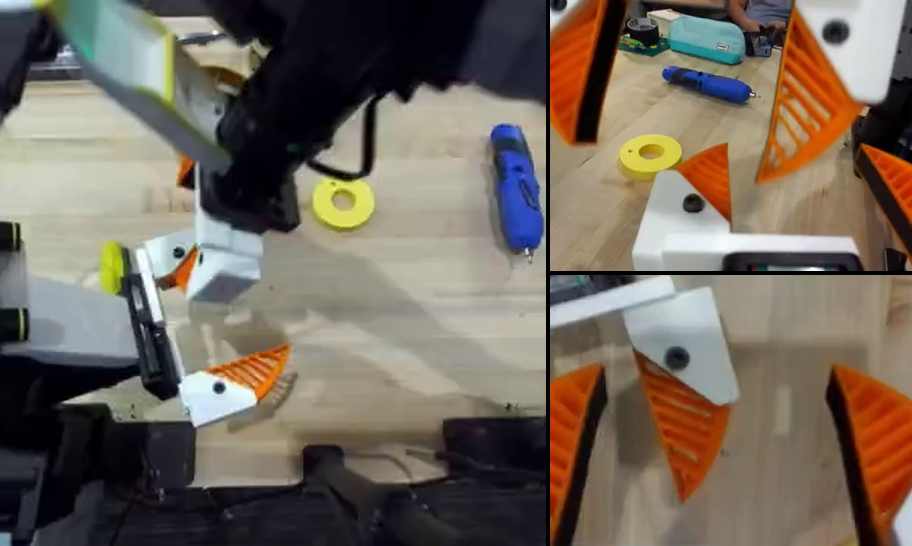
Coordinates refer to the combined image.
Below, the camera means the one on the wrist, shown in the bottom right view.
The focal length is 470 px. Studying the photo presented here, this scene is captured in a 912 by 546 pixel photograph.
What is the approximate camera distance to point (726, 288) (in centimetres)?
37.4

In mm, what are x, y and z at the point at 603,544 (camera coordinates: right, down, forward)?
(-107, 112, 404)

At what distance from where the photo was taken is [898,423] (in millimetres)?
153

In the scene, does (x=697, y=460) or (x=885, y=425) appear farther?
(x=697, y=460)

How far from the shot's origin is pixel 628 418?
389mm

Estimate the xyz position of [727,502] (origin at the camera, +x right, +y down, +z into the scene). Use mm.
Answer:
(-4, 75, 399)

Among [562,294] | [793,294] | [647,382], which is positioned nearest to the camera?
[562,294]

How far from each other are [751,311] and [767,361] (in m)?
0.04

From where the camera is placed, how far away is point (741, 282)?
1.225 ft

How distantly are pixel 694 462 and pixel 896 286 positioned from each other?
0.24 meters

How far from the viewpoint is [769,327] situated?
379mm

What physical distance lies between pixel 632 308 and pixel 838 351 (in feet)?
0.74

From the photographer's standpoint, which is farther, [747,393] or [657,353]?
[747,393]

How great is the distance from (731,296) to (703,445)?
185 millimetres

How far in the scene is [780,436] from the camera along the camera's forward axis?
1.285ft

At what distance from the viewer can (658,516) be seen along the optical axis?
400 mm

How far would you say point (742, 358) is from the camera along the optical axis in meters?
0.38

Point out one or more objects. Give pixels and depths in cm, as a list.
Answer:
- orange wedge (678, 436): 22.4 cm
